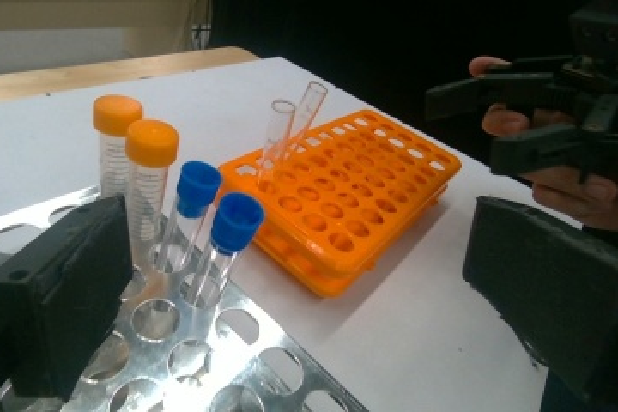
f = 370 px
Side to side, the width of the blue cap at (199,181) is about 16 mm.
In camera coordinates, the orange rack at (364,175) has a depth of 317 mm.
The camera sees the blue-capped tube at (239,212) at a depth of 132 mm.
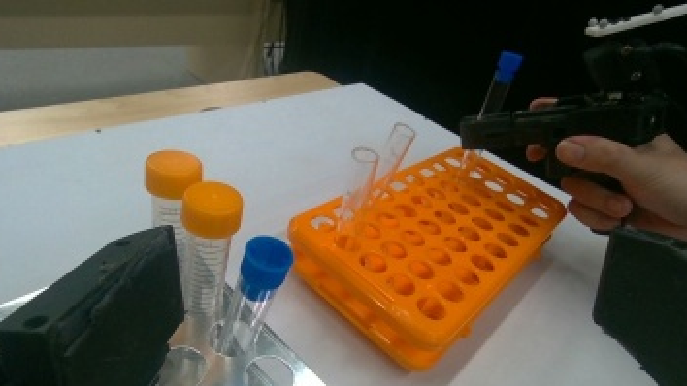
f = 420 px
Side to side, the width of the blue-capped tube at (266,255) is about 14 mm.
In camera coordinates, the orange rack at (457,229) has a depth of 313 mm.
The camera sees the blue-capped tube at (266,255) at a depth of 139 mm.
